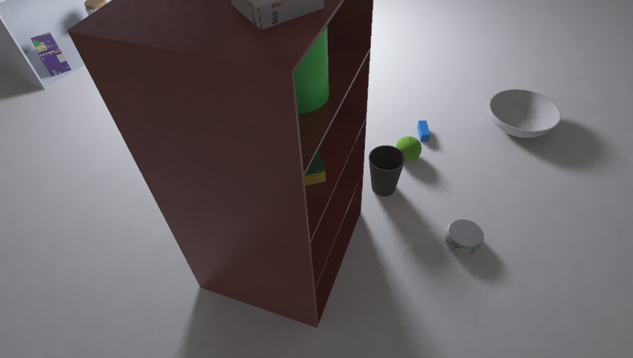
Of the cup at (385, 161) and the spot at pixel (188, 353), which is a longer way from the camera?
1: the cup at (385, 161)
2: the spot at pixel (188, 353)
1: the cup at (385, 161)

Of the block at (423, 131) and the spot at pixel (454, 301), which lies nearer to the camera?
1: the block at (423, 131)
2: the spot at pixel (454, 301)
2: the spot at pixel (454, 301)

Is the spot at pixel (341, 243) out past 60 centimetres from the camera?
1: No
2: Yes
2: Yes

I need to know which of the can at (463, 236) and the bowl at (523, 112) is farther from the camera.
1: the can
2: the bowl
2: the bowl

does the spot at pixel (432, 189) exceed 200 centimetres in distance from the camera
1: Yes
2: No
2: No

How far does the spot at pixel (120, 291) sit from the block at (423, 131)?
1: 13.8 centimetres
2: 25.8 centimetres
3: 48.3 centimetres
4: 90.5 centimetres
4: 90.5 centimetres

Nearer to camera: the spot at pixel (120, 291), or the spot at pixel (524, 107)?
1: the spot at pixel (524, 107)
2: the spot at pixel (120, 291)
2: the spot at pixel (120, 291)

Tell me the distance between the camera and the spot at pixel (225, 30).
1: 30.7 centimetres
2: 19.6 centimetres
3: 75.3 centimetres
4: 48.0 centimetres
4: 48.0 centimetres

